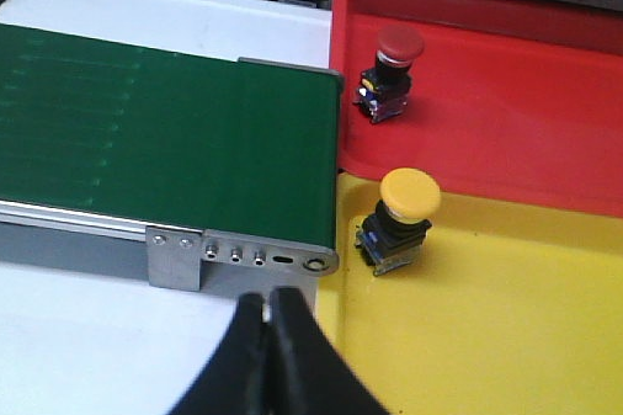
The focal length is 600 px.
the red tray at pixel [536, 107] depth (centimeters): 54.6
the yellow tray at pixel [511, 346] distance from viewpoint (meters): 0.397
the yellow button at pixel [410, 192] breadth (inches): 1.4
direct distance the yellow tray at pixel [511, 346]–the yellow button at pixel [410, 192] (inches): 4.9
